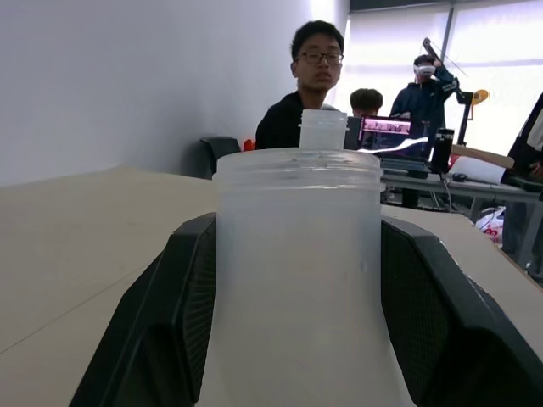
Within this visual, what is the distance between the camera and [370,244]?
3.46 inches

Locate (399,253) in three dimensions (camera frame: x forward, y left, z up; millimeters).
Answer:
(81, -31, -12)

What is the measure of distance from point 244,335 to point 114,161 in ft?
2.525

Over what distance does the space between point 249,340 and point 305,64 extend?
38.27 inches

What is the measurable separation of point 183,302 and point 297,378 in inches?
1.58

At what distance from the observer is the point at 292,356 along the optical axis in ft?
0.273

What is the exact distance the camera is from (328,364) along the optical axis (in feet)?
0.269

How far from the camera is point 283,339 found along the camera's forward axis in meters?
0.084

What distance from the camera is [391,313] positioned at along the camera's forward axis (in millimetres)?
82

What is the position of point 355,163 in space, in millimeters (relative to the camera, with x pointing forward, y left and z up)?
(85, -22, 10)

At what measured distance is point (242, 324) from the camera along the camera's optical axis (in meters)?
0.087

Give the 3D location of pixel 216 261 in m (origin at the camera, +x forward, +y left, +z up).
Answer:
(0.091, 0.015, -0.016)

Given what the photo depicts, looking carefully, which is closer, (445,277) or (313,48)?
(445,277)

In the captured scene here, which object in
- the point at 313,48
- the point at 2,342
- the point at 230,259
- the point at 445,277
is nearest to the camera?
the point at 445,277

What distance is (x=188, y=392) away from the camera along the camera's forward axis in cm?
6.7

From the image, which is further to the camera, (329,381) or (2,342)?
(2,342)

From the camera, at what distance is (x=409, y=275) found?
74mm

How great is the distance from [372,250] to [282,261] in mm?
24

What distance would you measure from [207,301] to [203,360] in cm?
1.3

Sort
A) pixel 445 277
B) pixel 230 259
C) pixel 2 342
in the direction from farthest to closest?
pixel 2 342, pixel 230 259, pixel 445 277

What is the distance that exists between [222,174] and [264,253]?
24 mm

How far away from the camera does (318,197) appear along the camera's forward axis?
8.3 cm
